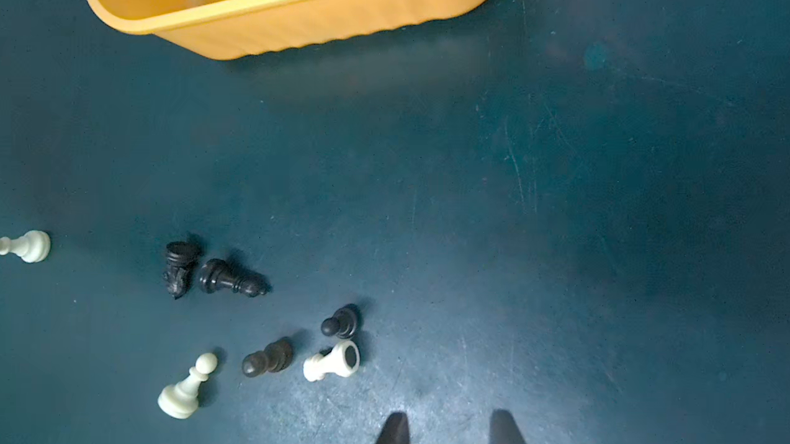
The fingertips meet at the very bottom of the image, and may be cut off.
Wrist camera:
From the fingertips, the nearer of the toppled white pawn and the yellow-orange storage box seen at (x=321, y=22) is the yellow-orange storage box.
